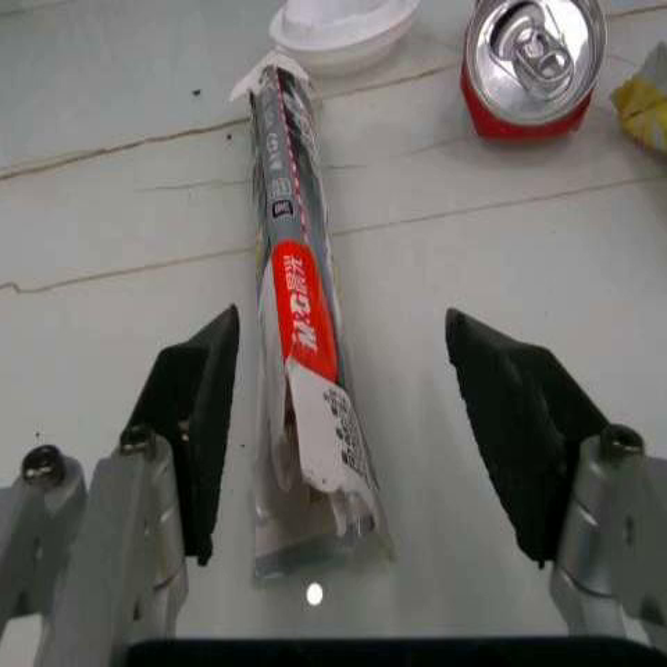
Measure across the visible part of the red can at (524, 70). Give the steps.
Real span ≈ 5.5 cm
Endpoints: (462, 70), (599, 70)
Span in the image = 599 − 462 = 137 px
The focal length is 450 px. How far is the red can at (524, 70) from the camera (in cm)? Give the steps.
Distance from the camera = focal length × real span ÷ span in the image = 450 × 5.5 ÷ 137 = 18.1 cm
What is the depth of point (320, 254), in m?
0.14
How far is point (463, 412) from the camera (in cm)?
13.5
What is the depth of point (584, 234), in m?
0.17
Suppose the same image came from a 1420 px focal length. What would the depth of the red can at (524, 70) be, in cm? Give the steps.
Distance from the camera = focal length × real span ÷ span in the image = 1420 × 5.5 ÷ 137 = 57.0 cm
